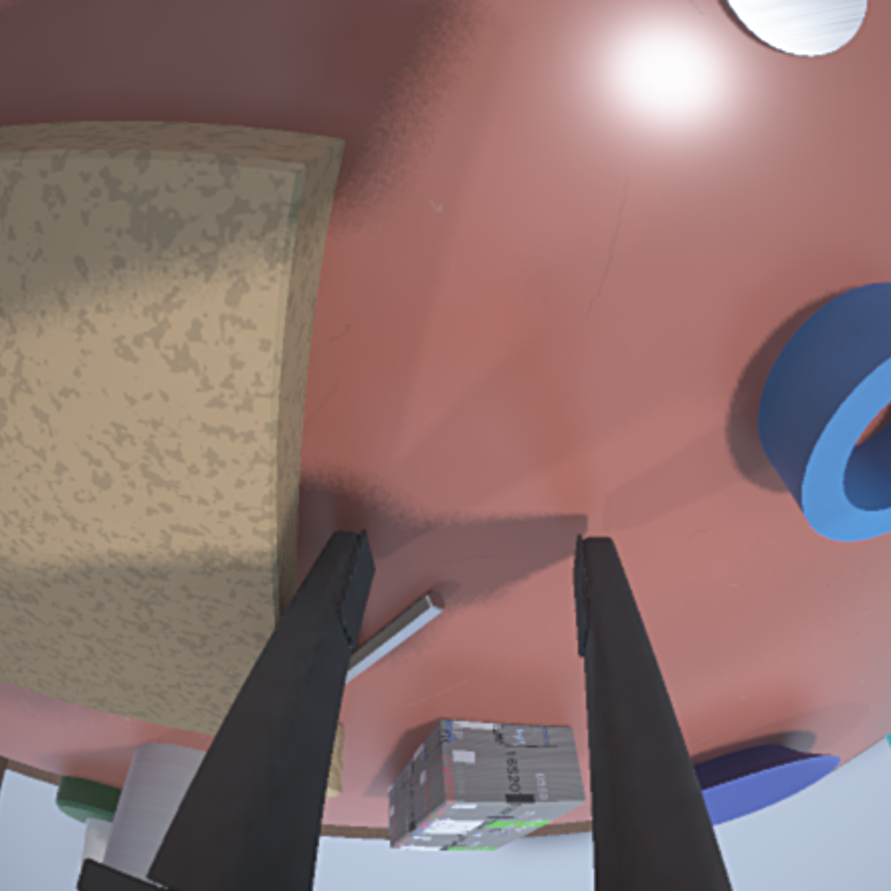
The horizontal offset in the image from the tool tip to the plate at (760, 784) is 0.16 m right.
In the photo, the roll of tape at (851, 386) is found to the right of the gripper.
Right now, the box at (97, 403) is 0.07 m from the gripper tips.
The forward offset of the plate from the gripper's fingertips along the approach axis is 0.04 m.
